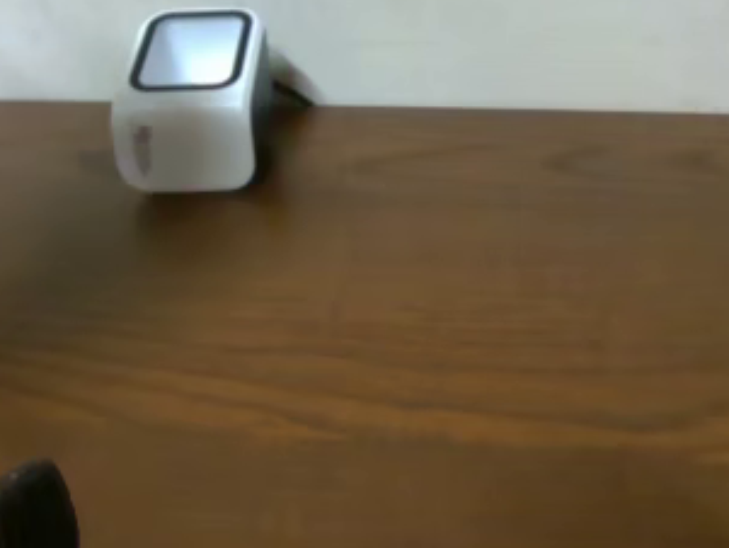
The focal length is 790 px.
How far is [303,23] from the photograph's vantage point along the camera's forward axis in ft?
1.90

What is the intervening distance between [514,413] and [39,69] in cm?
50.3

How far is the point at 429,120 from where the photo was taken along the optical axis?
0.58 meters

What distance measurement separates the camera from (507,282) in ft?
1.33

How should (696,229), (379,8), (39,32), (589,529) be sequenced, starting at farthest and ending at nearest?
1. (39,32)
2. (379,8)
3. (696,229)
4. (589,529)

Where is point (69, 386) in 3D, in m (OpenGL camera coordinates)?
(-0.131, -0.050, -0.373)

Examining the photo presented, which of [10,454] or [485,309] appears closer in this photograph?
[10,454]

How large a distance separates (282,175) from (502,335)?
217mm

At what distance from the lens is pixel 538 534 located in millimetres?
281

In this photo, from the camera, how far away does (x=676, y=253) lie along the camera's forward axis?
1.353 ft

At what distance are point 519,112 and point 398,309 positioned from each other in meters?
0.25

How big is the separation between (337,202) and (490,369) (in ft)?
0.58

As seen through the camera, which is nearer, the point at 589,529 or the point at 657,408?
the point at 589,529

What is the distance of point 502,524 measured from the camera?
28.5 centimetres

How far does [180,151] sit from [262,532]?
0.889ft

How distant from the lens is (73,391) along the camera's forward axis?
371 mm

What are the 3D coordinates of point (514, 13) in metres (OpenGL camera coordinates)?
(0.108, 0.186, -0.542)

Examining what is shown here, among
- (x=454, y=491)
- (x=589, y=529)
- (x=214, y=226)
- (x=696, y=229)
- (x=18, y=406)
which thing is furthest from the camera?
(x=214, y=226)

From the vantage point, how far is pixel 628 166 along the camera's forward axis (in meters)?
0.50

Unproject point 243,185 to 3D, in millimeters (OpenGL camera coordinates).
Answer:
(-75, 57, -510)

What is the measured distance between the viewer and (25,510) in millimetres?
86

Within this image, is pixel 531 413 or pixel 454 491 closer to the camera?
pixel 454 491

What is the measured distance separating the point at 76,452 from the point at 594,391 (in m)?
0.22
